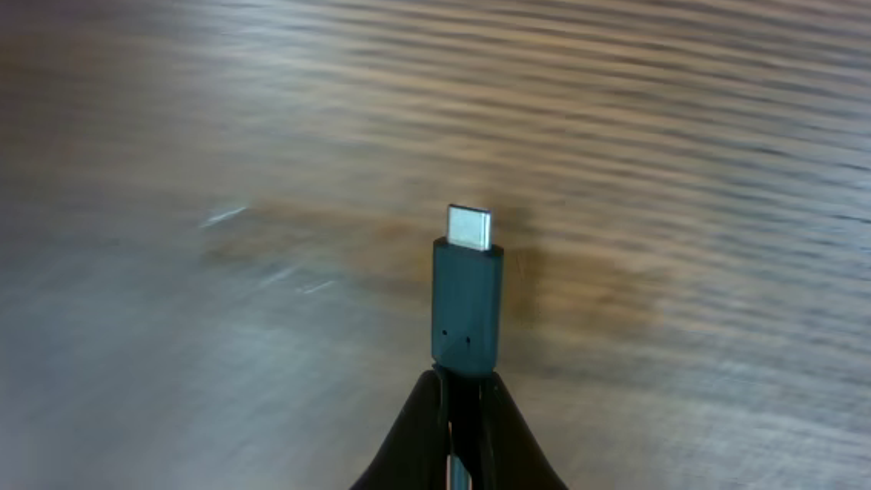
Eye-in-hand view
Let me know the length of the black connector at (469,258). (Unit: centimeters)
~2.9 cm
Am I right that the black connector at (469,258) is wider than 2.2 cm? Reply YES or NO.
NO
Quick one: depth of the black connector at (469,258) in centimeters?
~8.5 cm
